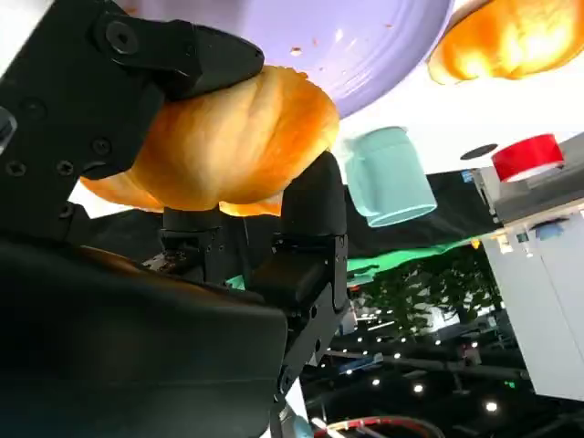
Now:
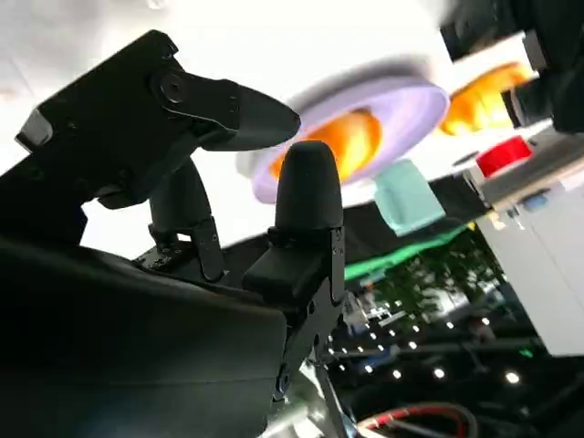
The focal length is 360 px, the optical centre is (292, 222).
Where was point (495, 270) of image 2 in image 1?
[493, 295]
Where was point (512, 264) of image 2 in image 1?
[513, 291]
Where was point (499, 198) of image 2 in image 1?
[511, 220]
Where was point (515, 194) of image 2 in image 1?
[529, 219]
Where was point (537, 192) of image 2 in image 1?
[554, 220]
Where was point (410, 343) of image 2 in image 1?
[394, 354]
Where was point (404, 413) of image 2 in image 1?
[376, 422]
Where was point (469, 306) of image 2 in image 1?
[460, 326]
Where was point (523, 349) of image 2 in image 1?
[508, 380]
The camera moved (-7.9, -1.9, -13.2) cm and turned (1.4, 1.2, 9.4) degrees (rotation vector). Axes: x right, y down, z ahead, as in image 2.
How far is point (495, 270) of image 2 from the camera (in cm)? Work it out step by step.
Match in image 1: (493, 295)
Lens distortion: small
Without the rotation = (493, 295) rotated by (-1.4, -1.2, -9.4) degrees = (494, 270)
Parallax in x = 494 − 495 = -1 px, too small to triangulate
Depth by eye ≈ 386.2 cm
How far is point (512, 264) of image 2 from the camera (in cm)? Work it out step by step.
Match in image 1: (513, 291)
Lens distortion: small
Without the rotation = (513, 291) rotated by (-1.4, -1.2, -9.4) degrees = (512, 263)
Parallax in y = 263 − 264 = -1 px, too small to triangulate
Depth by eye ≈ 258.0 cm
